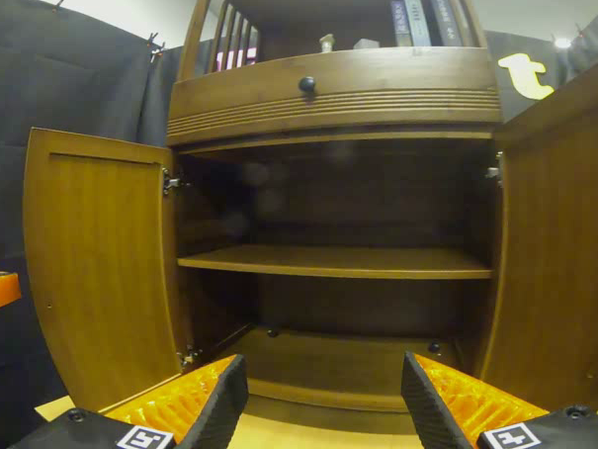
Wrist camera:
At what distance from the camera does the dark knob at pixel (306, 84) appear in m? Return JSON.
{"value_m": 0.426}
please estimate depth for pixel (344, 328)
Give it in m. Return JSON.
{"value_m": 0.806}
Is pixel (588, 155) nearer to the camera than pixel (151, 419), or the other way round? Return JSON.
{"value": "pixel (151, 419)"}
Now determine: pixel (498, 408) or pixel (238, 139), which is farther from the camera? Return JSON.
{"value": "pixel (238, 139)"}
Which is further into the scene, pixel (412, 328) or pixel (557, 242)? Return JSON.
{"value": "pixel (412, 328)"}
If I drew a straight line from pixel (344, 328) to the dark knob at pixel (306, 84), how long would it be in m? Return JSON.
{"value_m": 0.679}
Find the distance between pixel (498, 408) and pixel (238, 139). Give it in m. Return JSON.
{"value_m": 0.494}
